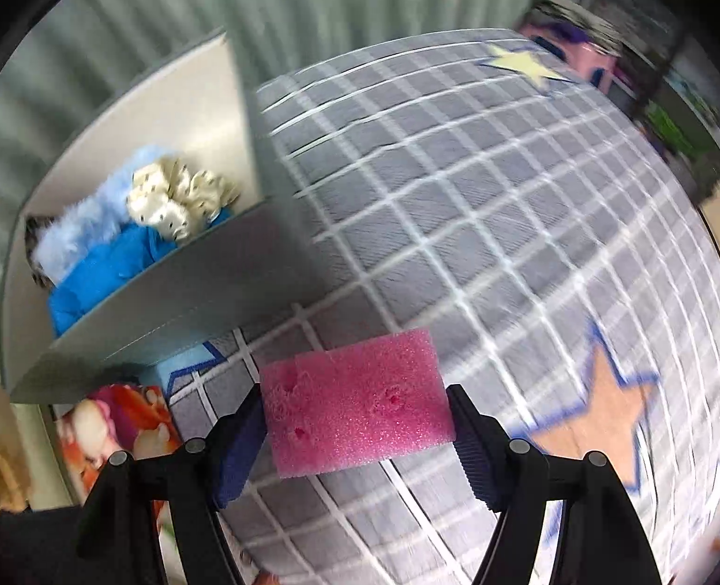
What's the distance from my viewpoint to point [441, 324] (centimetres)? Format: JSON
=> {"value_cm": 15.8}
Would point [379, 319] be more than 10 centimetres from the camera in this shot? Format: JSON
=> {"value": true}
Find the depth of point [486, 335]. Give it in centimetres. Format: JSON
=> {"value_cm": 15.4}
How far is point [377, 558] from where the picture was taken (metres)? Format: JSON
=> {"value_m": 0.122}
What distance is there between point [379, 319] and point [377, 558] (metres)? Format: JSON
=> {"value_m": 0.154}
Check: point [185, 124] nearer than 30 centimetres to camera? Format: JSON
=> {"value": true}
